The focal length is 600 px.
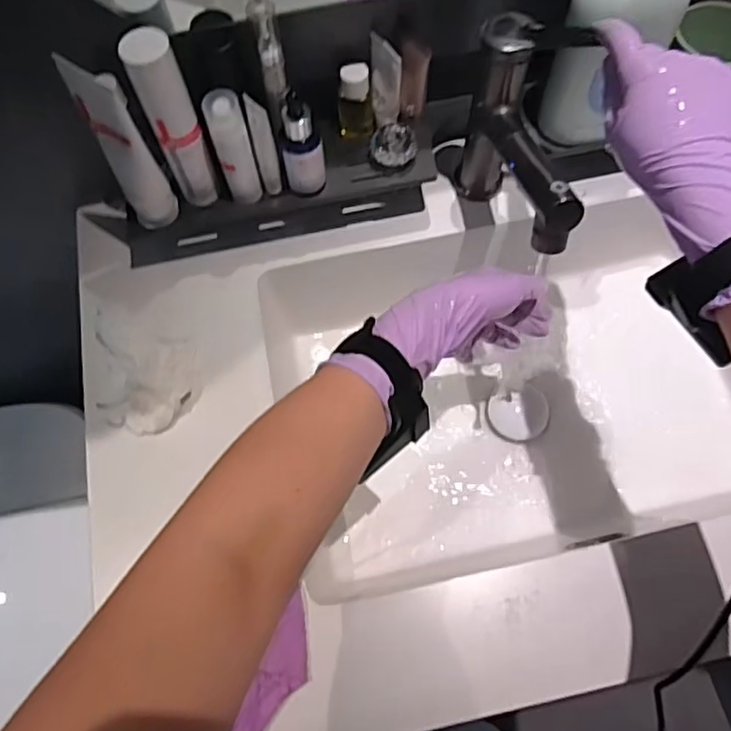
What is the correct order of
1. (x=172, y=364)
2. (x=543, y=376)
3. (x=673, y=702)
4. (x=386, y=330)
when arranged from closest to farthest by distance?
(x=386, y=330), (x=172, y=364), (x=543, y=376), (x=673, y=702)

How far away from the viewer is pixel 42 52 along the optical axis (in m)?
1.263

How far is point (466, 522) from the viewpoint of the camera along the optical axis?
635 millimetres

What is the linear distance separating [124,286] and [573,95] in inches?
18.32

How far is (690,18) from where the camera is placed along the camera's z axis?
581 millimetres

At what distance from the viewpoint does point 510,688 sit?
1.508ft

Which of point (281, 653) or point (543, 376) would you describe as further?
point (543, 376)

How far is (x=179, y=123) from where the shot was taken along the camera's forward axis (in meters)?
0.489

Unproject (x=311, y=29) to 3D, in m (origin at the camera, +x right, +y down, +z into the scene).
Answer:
(-0.048, -0.298, 0.537)

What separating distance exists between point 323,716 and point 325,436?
0.890ft

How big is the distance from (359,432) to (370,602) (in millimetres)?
219

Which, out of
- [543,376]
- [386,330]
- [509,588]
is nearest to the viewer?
[386,330]

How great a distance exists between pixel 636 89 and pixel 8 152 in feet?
4.420

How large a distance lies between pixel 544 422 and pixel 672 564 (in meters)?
0.204

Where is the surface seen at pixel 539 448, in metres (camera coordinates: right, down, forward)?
(0.193, 0.092, 0.668)

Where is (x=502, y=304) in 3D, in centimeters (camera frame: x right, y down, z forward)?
(9.7, -4.3, 42.6)

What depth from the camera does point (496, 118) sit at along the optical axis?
0.524 m

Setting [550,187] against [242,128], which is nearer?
[550,187]

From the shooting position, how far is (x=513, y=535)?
2.058ft

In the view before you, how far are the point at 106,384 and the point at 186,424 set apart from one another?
0.278ft

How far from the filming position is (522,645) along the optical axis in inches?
18.57

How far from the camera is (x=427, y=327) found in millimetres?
387

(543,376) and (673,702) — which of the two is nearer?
(543,376)
